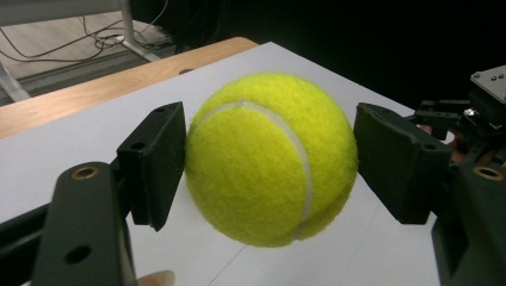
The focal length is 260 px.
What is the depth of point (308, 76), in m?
0.565
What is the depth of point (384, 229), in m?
0.304
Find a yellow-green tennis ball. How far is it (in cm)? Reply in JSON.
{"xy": [269, 155], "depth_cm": 8.4}
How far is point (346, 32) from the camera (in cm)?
112.3
